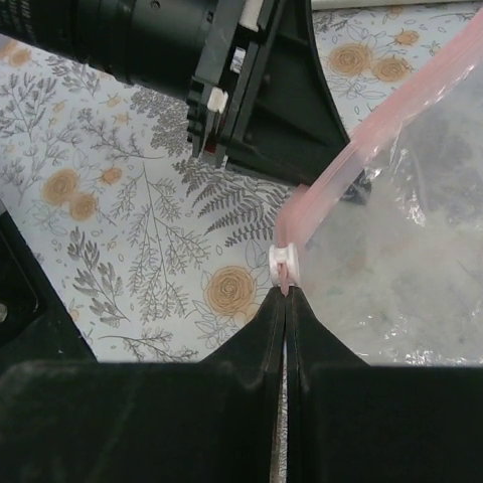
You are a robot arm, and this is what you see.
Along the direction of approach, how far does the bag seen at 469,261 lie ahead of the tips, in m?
approx. 0.089 metres
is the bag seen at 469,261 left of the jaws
no
